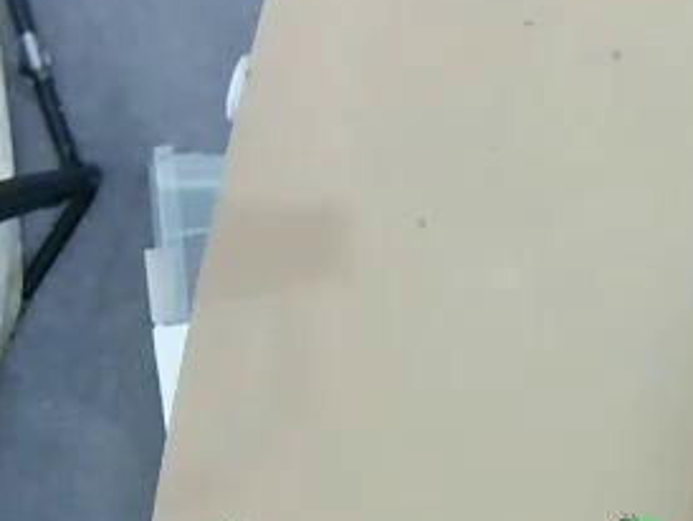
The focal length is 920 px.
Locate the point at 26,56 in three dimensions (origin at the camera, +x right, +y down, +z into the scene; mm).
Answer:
(-507, -322, 1371)

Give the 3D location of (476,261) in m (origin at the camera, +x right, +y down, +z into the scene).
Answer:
(0.050, 0.000, 0.354)

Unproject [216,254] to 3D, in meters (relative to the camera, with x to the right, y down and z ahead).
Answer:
(-0.050, -0.003, 0.353)

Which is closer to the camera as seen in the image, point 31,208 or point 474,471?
point 474,471

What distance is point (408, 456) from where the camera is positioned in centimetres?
36.2

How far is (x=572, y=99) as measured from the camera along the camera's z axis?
13.68 inches

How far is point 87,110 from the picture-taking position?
138.5cm

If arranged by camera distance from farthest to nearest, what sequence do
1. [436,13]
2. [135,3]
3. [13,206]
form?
[135,3], [13,206], [436,13]

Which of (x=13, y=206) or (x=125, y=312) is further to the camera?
(x=125, y=312)

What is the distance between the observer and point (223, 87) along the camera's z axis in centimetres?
138.1

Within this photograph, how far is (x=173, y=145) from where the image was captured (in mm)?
1388

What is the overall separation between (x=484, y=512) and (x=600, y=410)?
64 millimetres

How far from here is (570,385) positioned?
0.360 meters

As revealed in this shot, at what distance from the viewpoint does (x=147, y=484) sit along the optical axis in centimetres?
143.3

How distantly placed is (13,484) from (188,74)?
2.355 feet

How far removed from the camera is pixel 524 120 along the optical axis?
13.71 inches

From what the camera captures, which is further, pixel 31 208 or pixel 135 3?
pixel 135 3

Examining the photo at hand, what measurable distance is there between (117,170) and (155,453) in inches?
17.66

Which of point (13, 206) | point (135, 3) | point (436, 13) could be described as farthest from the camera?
point (135, 3)

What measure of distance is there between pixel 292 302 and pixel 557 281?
105 mm

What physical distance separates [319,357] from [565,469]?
112 mm

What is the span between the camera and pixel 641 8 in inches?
13.55

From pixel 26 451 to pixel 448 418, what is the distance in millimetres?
1230
